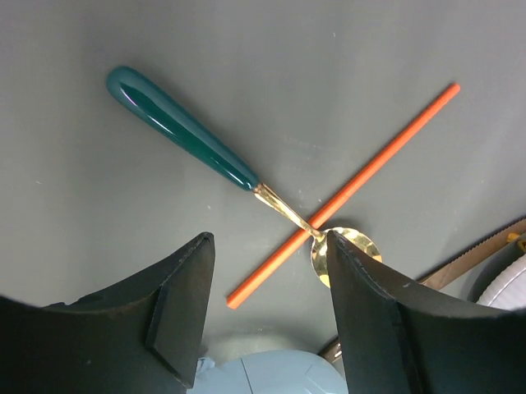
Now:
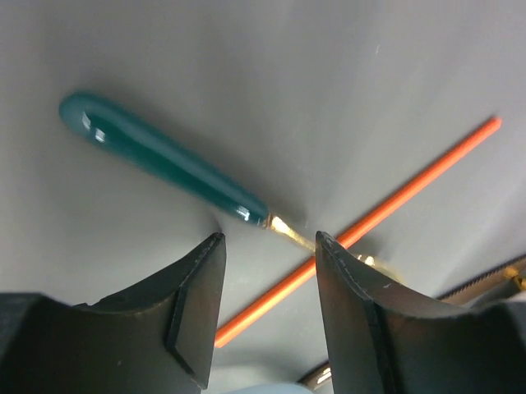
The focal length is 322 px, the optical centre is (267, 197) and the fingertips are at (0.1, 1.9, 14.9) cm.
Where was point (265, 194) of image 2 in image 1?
[255, 164]
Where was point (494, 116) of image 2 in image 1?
[453, 82]
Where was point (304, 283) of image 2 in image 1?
[298, 249]
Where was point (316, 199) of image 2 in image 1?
[299, 167]
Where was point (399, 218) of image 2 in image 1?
[375, 186]
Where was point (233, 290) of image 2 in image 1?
[240, 255]
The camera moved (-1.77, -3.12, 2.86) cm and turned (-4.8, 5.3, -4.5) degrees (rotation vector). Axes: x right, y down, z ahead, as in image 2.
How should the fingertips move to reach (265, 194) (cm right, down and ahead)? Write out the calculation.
In image 1: (255, 164)
Lens distortion: small
With the camera's turn undone = (255, 164) rotated by (4.8, -5.3, 4.5) degrees = (228, 134)
Shift in y = 134 - 194 = -60 px
Pixels from centre = 134 - 197 = -63 px
Depth = (focal length * move down - pixels from centre * move ahead) / shift = (322 * (-3.12) - (-63) * 2.86) / (-60) = (-1004.64 - (-180.18)) / (-60) = -824.46 / (-60) = 13.7 cm
Right of the camera = (x - centre x) * depth / focal length = (265 - 267) * 13.7 / 322 = -0.1 cm
Down from the camera = (y - centre y) * depth / focal length = (194 - 197) * 13.7 / 322 = -0.1 cm
From the fingertips = (right, down, depth) - fingertips = (-0.1, -0.1, 13.7) - (0.1, 1.9, 14.9) = (-0.2, -2.0, -1.2) cm
If I closed now, would that point be between the fingertips? no
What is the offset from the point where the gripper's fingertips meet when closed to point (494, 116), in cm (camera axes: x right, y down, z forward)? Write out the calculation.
In image 1: (453, 82)
Lens distortion: small
With the camera's turn undone = (453, 82) rotated by (4.8, -5.3, 4.5) degrees = (429, 71)
Shift in x = 429 - 494 = -65 px
Pixels from centre = 429 - 267 = 162 px
Depth = (focal length * move right - pixels from centre * move ahead) / shift = (322 * (-1.77) - 162 * 2.86) / (-65) = (-569.94 - 463.32) / (-65) = -1033.26 / (-65) = 15.9 cm
Right of the camera ~ 11.4 cm
Down from the camera ~ -4.0 cm
From the fingertips = (right, down, depth) - fingertips = (11.4, -4.0, 15.9) - (0.1, 1.9, 14.9) = (11.3, -5.9, 1.0) cm
If I closed now, would that point be between the fingertips? no
